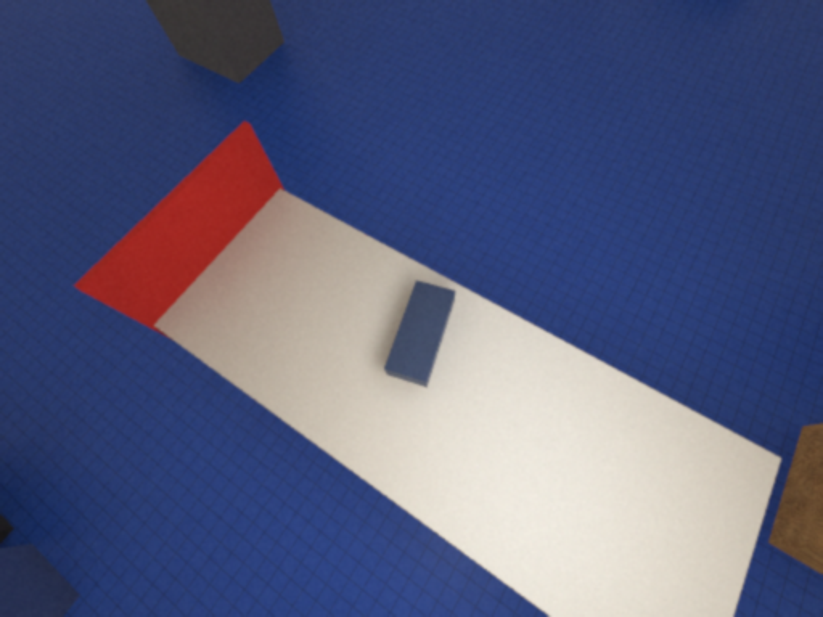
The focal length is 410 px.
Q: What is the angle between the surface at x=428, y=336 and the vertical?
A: 90 deg
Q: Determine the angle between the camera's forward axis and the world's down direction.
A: 23 deg
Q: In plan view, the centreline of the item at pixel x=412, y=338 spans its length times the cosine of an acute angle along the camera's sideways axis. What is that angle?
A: 72 deg
